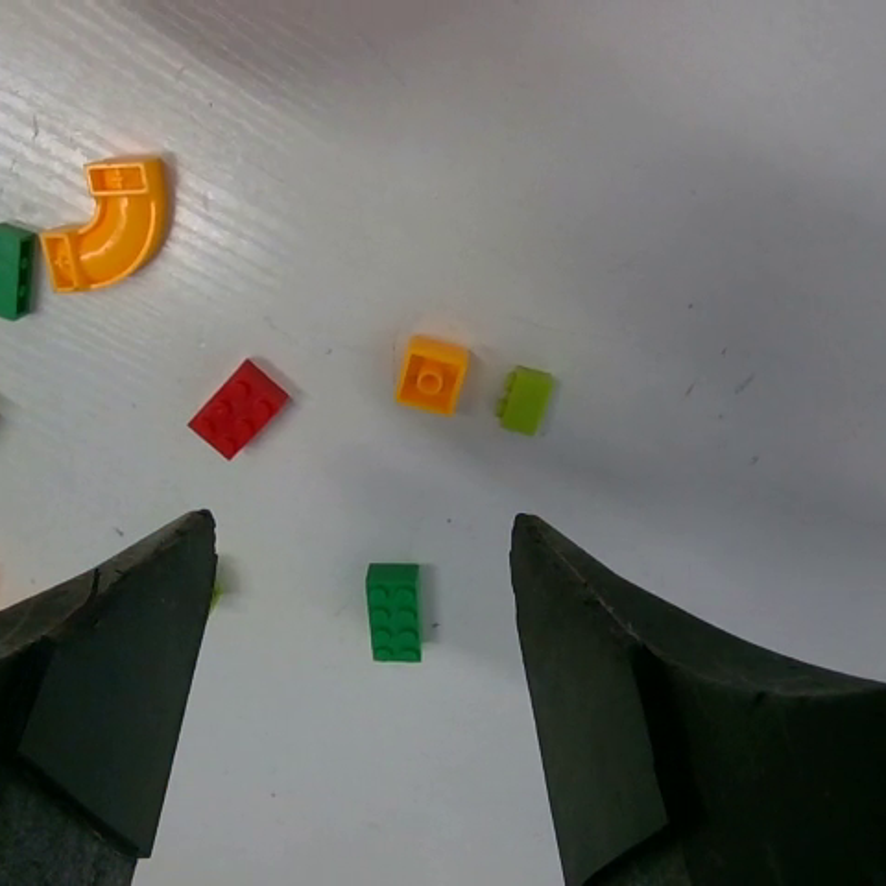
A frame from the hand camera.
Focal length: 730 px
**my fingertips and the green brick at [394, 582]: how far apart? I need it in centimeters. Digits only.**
7.5

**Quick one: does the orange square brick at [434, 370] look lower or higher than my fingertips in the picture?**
higher

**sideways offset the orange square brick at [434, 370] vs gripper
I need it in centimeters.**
right: 1.7

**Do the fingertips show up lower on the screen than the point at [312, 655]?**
no

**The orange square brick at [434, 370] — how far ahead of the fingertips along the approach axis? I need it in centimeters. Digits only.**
5.2

